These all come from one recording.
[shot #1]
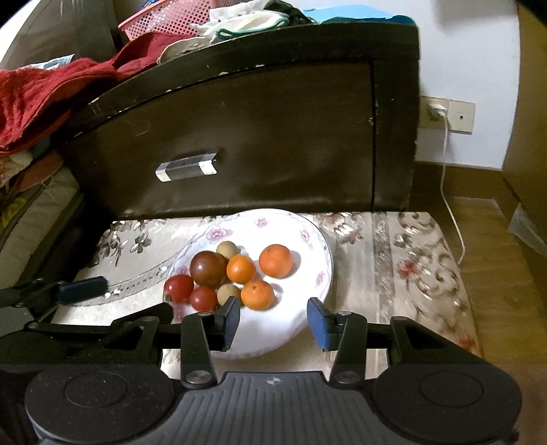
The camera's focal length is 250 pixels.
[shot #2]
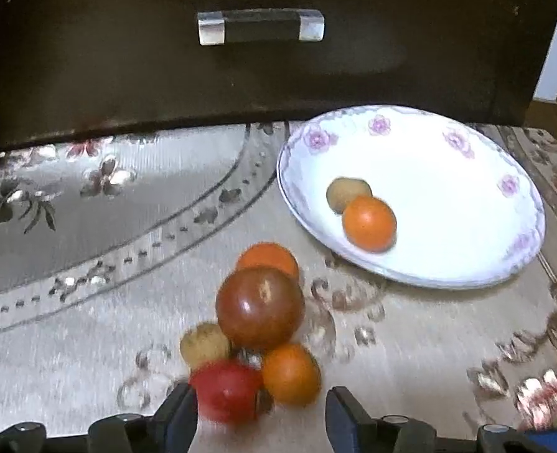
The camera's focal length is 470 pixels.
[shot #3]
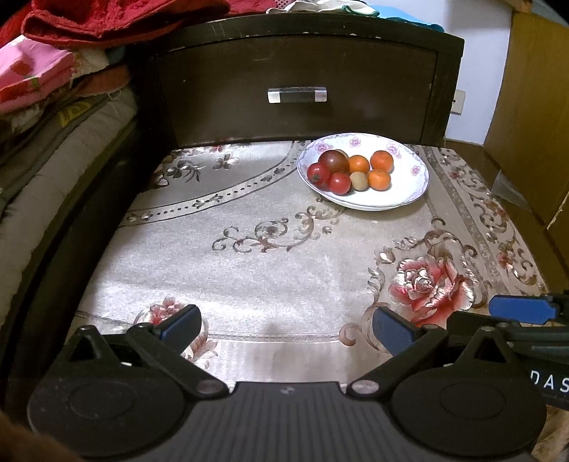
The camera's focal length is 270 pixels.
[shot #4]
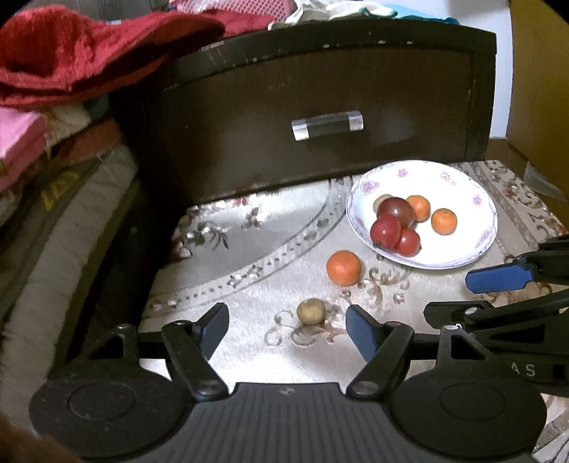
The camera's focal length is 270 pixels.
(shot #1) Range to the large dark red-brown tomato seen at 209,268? 25.0 centimeters
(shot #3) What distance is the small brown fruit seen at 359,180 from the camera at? 32.3 centimeters
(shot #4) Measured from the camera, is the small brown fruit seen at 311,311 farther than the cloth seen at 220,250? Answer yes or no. no
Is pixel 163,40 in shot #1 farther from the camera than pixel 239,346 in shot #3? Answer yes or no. yes
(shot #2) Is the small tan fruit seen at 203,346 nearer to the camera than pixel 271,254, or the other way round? the small tan fruit seen at 203,346
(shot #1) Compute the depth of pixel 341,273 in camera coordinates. 25.7 centimeters
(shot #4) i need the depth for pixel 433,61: 23.7 centimeters
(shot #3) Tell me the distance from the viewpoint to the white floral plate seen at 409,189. 32.0 centimeters
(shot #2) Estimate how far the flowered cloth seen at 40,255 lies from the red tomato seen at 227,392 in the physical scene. 16.4 centimeters
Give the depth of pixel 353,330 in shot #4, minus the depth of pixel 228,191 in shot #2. -19.4 centimeters
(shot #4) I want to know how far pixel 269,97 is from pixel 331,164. 12.9 centimeters
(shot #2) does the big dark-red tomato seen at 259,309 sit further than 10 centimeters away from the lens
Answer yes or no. yes
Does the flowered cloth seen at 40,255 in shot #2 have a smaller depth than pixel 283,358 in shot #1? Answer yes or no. no
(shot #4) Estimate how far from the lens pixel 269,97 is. 28.6 centimeters
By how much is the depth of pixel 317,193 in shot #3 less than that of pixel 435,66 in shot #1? 6.3 centimeters
